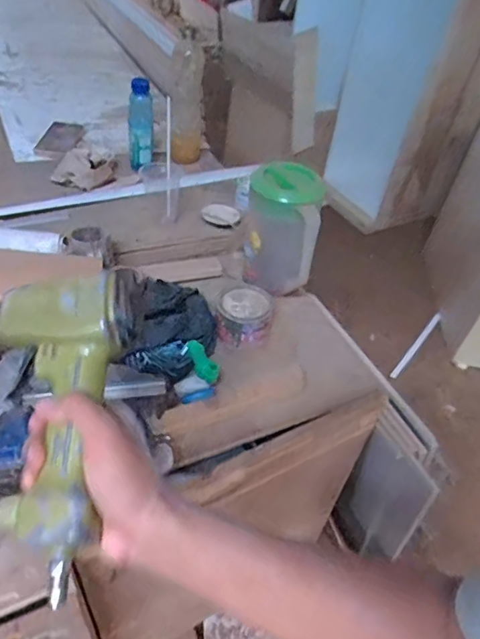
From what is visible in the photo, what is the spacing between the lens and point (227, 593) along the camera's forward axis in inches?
13.00

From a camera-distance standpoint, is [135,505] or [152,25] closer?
[135,505]

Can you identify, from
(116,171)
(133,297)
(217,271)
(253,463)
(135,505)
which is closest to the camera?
(135,505)

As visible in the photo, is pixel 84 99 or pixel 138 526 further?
pixel 84 99

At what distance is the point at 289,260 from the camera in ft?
2.894

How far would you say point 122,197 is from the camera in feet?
3.589

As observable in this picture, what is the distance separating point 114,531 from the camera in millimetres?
326

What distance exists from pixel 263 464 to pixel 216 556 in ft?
1.452

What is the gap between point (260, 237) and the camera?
2.944 feet

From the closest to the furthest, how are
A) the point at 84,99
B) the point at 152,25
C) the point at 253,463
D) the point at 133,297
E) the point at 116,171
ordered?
the point at 253,463, the point at 133,297, the point at 116,171, the point at 84,99, the point at 152,25

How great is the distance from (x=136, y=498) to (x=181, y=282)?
0.701 m

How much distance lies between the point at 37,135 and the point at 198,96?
1.497 feet

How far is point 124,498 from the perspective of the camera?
0.318 meters

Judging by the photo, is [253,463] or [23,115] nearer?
[253,463]

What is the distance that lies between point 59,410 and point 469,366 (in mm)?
2300

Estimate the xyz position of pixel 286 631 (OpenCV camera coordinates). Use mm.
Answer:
(31, 210, 333)

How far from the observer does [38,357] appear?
0.373 meters

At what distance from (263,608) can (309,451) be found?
0.455 metres

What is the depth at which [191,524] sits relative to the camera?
1.079 ft

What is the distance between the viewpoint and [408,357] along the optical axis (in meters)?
2.318

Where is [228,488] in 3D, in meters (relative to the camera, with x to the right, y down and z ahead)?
(-0.017, 0.262, 0.765)

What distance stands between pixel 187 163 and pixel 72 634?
1.163 m

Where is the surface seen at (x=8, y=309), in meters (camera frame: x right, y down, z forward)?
(-0.183, -0.008, 0.390)
